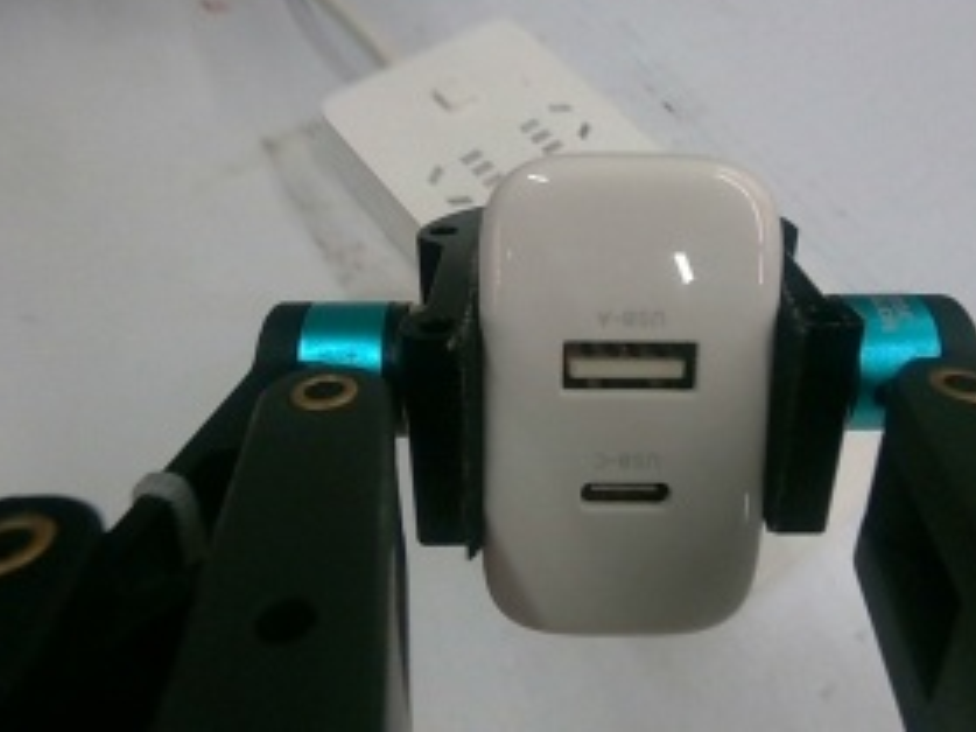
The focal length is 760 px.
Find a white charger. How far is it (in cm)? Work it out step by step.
Pixel: (627, 253)
Endpoints: (631, 155), (631, 632)
Apparent span = 632 - 155 = 477 px
True span ≈ 6.0 cm
Distance = focal length * true span / apparent span = 760 * 6.0 / 477 = 9.6 cm
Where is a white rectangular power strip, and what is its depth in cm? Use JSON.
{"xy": [481, 106], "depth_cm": 26.7}
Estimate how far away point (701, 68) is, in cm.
33.0
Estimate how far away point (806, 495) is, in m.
0.093
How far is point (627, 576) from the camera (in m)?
0.096
